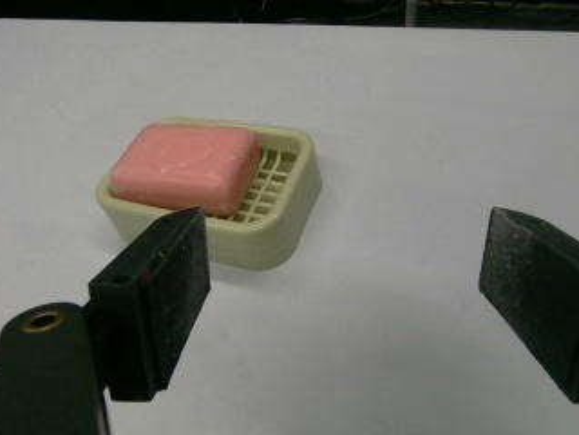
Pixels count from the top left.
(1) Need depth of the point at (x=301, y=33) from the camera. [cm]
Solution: 39.6 centimetres
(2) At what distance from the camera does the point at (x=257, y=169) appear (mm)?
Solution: 251 millimetres
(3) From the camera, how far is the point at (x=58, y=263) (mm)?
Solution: 251 millimetres
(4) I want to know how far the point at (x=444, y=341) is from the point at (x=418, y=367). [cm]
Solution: 1.8 centimetres
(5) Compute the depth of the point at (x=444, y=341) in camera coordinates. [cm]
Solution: 17.9 centimetres
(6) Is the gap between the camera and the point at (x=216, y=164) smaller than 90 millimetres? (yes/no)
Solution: no
